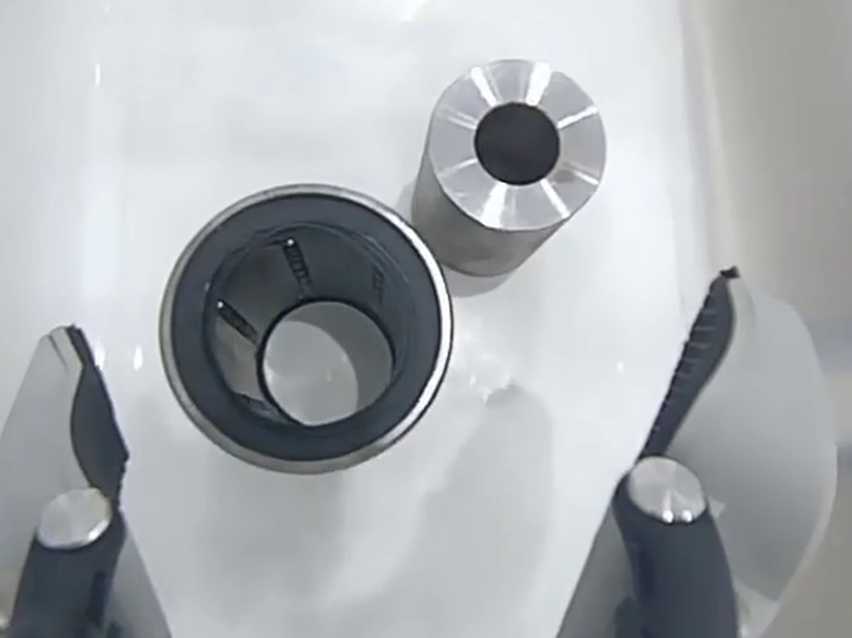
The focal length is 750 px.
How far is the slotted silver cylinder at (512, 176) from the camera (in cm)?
15.8
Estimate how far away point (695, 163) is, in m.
0.21
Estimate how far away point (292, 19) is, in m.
0.21
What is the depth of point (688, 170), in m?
0.21
